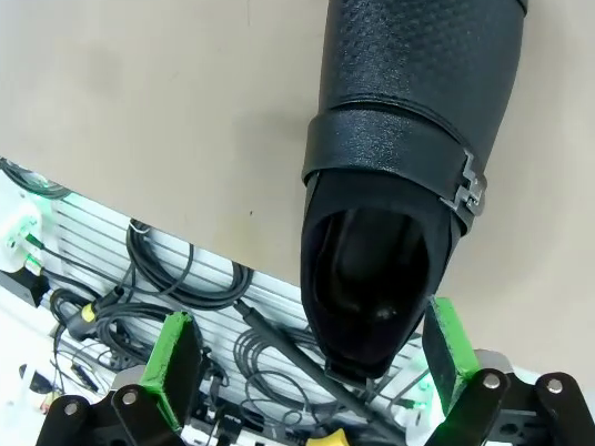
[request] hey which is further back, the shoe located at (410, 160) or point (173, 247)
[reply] point (173, 247)
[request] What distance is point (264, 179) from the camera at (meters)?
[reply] 0.258 meters
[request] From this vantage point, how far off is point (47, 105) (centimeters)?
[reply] 26.9 centimeters
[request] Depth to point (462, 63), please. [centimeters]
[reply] 13.7 centimeters
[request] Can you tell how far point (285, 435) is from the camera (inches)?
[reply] 28.9 inches
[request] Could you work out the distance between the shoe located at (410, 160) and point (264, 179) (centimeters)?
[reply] 13.9 centimeters
